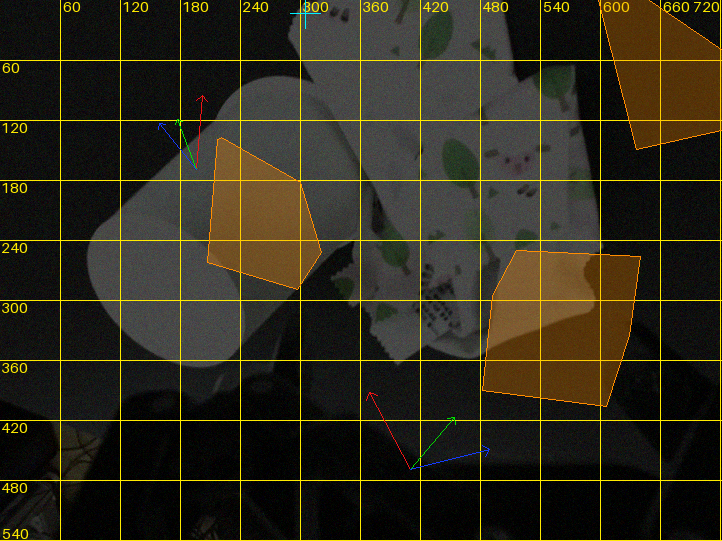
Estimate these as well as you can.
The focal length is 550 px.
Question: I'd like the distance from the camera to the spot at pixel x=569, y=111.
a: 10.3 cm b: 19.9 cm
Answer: b: 19.9 cm

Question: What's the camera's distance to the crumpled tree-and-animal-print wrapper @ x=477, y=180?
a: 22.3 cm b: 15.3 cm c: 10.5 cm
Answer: a: 22.3 cm

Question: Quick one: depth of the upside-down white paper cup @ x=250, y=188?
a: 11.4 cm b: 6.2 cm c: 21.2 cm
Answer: c: 21.2 cm

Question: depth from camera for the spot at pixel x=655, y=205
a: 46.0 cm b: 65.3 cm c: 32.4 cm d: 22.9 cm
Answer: d: 22.9 cm

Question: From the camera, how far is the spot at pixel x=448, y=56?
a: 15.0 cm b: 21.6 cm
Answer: b: 21.6 cm

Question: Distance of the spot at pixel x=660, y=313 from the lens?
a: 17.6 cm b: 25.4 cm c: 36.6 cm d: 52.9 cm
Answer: b: 25.4 cm

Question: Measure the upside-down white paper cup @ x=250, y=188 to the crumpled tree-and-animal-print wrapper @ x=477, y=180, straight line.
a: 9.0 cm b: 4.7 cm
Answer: a: 9.0 cm

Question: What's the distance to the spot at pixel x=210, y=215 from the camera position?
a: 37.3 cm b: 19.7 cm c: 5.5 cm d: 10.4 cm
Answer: b: 19.7 cm

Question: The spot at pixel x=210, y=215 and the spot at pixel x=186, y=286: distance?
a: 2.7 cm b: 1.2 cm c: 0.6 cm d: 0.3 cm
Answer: a: 2.7 cm

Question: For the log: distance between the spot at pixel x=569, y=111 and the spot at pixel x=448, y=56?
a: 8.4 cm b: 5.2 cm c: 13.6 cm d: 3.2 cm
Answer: b: 5.2 cm

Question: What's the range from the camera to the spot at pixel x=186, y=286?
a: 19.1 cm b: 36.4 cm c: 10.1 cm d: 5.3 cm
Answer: a: 19.1 cm

